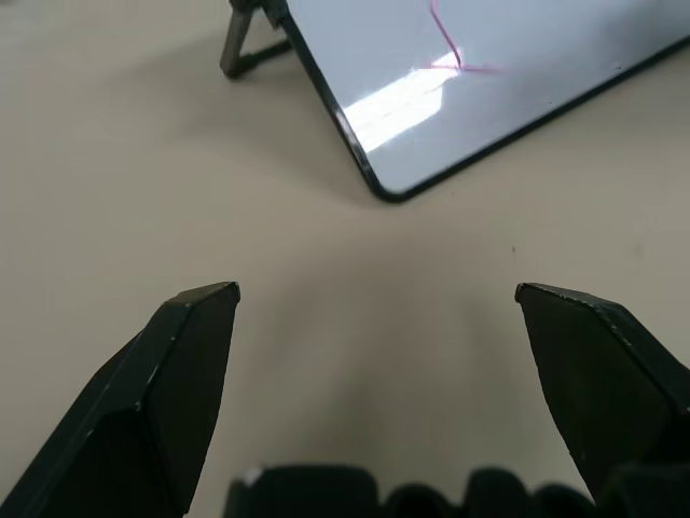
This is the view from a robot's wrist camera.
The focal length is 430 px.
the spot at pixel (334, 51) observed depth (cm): 18.0
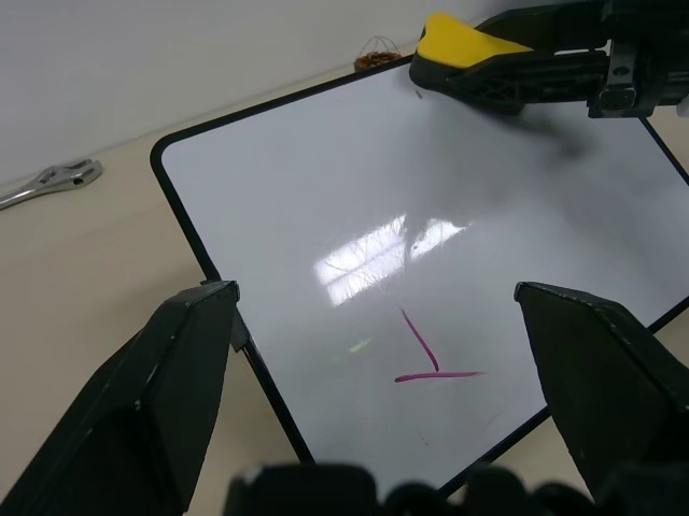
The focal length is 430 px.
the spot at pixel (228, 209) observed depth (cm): 19.6
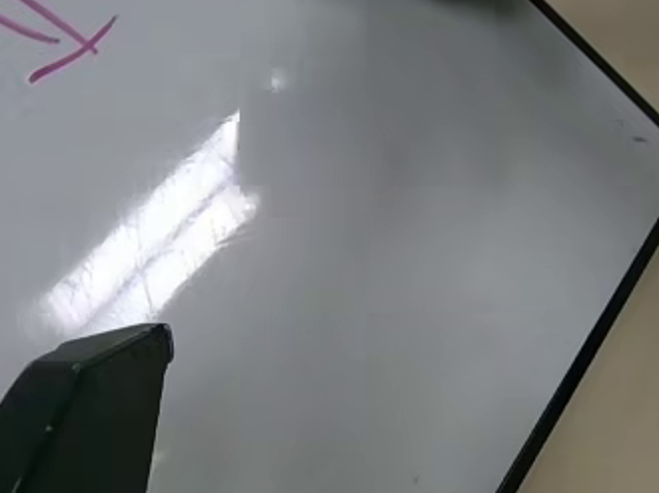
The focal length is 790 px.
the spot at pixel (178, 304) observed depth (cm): 18.5
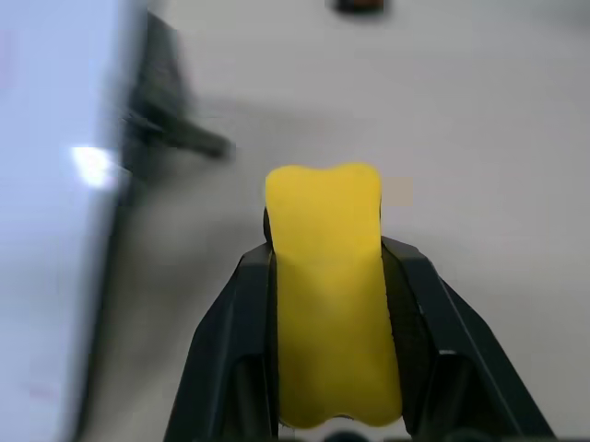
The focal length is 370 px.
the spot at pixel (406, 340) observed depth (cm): 7.1
